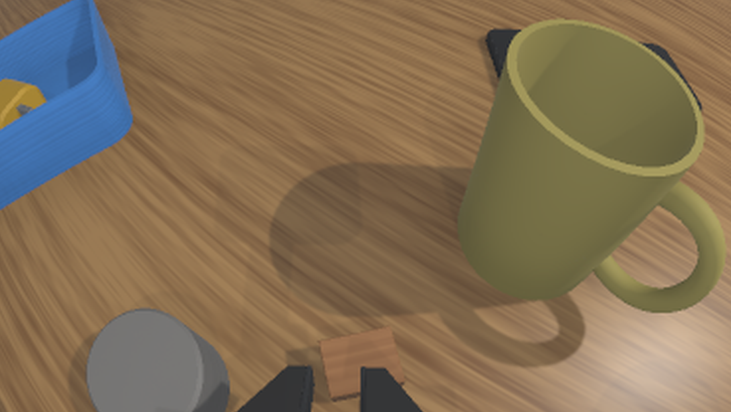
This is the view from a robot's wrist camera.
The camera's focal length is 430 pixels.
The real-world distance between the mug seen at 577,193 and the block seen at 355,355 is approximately 9 cm.
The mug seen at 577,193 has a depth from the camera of 11 cm.
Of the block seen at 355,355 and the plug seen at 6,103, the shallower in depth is the block.
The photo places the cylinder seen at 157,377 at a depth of 12 cm.
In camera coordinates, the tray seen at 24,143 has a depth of 18 cm.
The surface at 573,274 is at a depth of 15 cm.
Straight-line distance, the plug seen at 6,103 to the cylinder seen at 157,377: 20 cm.
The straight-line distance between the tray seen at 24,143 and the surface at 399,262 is 21 cm.
